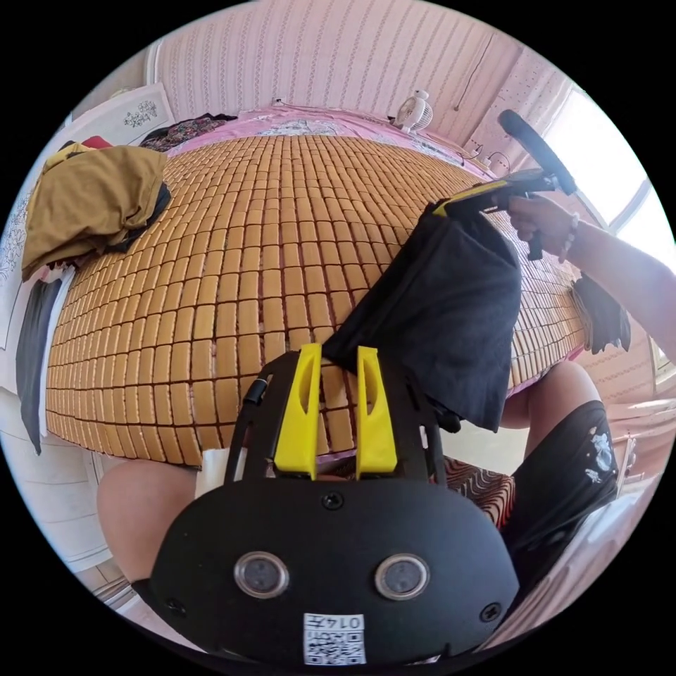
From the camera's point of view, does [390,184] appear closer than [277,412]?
No

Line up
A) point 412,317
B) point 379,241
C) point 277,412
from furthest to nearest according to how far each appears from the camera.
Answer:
point 379,241 > point 412,317 > point 277,412

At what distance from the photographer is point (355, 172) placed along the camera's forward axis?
1.008 ft

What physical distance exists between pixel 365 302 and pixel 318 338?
0.185 feet

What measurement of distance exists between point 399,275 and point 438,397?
0.13 m

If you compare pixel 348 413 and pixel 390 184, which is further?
pixel 390 184

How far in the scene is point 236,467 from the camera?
56mm

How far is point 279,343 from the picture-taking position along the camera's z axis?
6.44 inches

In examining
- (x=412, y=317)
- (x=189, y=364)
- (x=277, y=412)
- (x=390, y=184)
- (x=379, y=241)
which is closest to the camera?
(x=277, y=412)

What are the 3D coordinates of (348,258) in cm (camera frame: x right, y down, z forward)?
(0.8, -9.6, 21.2)

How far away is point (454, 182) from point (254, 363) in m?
0.67

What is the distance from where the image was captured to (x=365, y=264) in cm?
21.3

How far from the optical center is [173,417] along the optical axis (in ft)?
0.41

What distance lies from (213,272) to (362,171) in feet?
1.18

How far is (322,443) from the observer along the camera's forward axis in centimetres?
14.7

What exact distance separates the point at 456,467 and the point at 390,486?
1.055 feet

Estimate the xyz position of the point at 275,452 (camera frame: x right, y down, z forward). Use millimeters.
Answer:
(-23, 38, 62)

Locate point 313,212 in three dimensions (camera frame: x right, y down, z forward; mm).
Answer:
(-38, -179, 232)

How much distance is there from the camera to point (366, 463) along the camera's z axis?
6.0 cm

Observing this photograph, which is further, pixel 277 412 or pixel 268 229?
pixel 268 229

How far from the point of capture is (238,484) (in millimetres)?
47

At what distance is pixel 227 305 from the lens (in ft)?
0.54

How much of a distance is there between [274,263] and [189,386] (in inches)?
5.68
